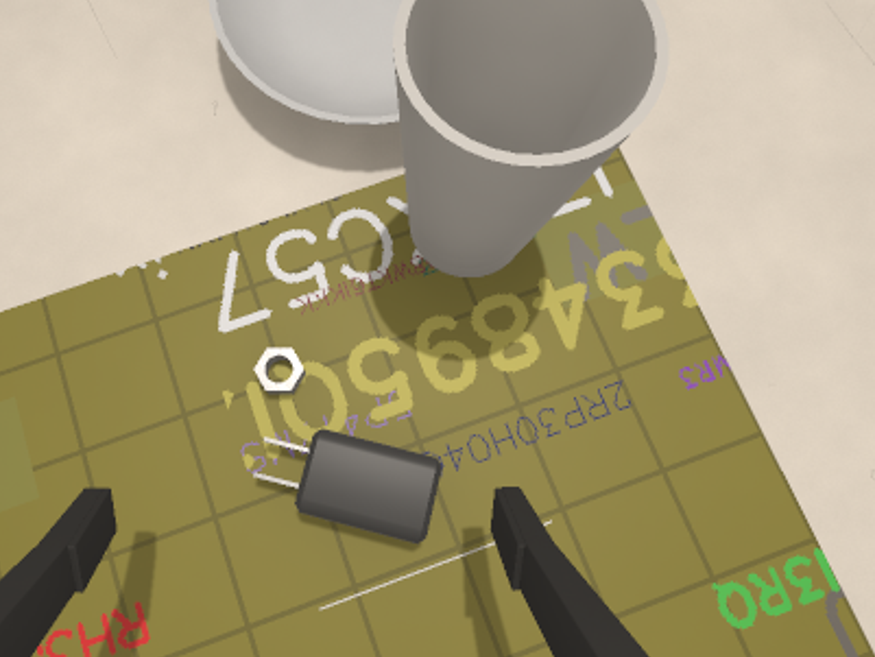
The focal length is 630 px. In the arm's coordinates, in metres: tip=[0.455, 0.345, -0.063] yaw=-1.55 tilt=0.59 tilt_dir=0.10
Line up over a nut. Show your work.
Nut: pixel (269, 361)
Going straight down, the gripper lands at: (315, 507)
Error right in the image ≈ -0.019 m
Error up in the image ≈ 0.052 m
Image right, in the arm's axes = (cos(yaw), sin(yaw)) = (cos(-1.55), sin(-1.55)) = (0.021, -1.000)
Image up, in the arm's axes = (-sin(yaw), cos(yaw)) = (1.000, 0.021)
Move = error right × image right + error up × image up = -0.019 × (0.021, -1.000) + 0.052 × (1.000, 0.021) = (0.052, 0.020) m
Target = tip + move = (0.455, 0.345) + (0.052, 0.020) = (0.507, 0.365) m
Distance to move = √(0.052² + 0.020²) = 0.056 m
Lined up before the move (within 0.02 m)? 0.056 ≥ 0.02, so no
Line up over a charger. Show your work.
Charger: pixel (365, 485)
Going straight down, the gripper lands at: (315, 507)
Error right in the image ≈ 0.017 m
Error up in the image ≈ 0.007 m
Image right, in the arm's axes = (cos(yaw), sin(yaw)) = (cos(-1.55), sin(-1.55)) = (0.021, -1.000)
Image up, in the arm's axes = (-sin(yaw), cos(yaw)) = (1.000, 0.021)
Move = error right × image right + error up × image up = 0.017 × (0.021, -1.000) + 0.007 × (1.000, 0.021) = (0.007, -0.017) m
Target = tip + move = (0.455, 0.345) + (0.007, -0.017) = (0.462, 0.328) m
Distance to move = √(0.007² + (-0.017)²) = 0.018 m
Lined up before the move (within 0.02 m)? 0.018 < 0.02, so yes
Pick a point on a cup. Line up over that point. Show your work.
Cup: pixel (516, 86)
Going straight down, the gripper lands at: (315, 507)
Error right in the image ≈ 0.067 m
Error up in the image ≈ 0.134 m
Image right, in the arm's axes = (cos(yaw), sin(yaw)) = (cos(-1.55), sin(-1.55)) = (0.021, -1.000)
Image up, in the arm's axes = (-sin(yaw), cos(yaw)) = (1.000, 0.021)
Move = error right × image right + error up × image up = 0.067 × (0.021, -1.000) + 0.134 × (1.000, 0.021) = (0.135, -0.064) m
Target = tip + move = (0.455, 0.345) + (0.135, -0.064) = (0.590, 0.281) m
Distance to move = √(0.135² + (-0.064)²) = 0.149 m
Lined up before the move (within 0.02 m)? 0.149 ≥ 0.02, so no
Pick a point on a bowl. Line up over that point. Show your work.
Bowl: pixel (317, 20)
Going straight down, the gripper lands at: (315, 507)
Error right in the image ≈ -0.003 m
Error up in the image ≈ 0.202 m
Image right, in the arm's axes = (cos(yaw), sin(yaw)) = (cos(-1.55), sin(-1.55)) = (0.021, -1.000)
Image up, in the arm's axes = (-sin(yaw), cos(yaw)) = (1.000, 0.021)
Move = error right × image right + error up × image up = -0.003 × (0.021, -1.000) + 0.202 × (1.000, 0.021) = (0.202, 0.007) m
Target = tip + move = (0.455, 0.345) + (0.202, 0.007) = (0.657, 0.352) m
Distance to move = √(0.202² + 0.007²) = 0.202 m
Lined up before the move (within 0.02 m)? 0.202 ≥ 0.02, so no
